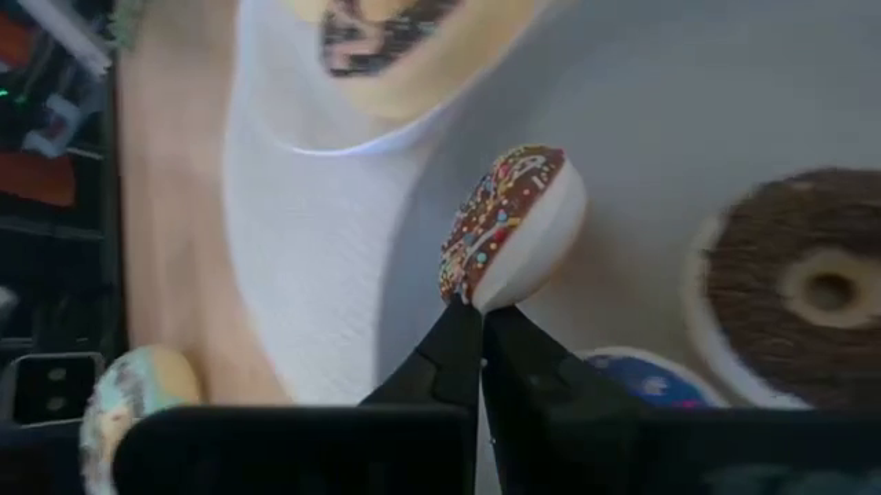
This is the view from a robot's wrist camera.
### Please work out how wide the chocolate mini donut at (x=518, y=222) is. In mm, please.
Roughly 38mm.

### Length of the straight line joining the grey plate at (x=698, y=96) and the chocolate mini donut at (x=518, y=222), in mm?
Roughly 65mm.

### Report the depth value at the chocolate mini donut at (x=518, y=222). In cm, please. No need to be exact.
Roughly 9cm.

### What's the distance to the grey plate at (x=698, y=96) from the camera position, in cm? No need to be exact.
Roughly 12cm.

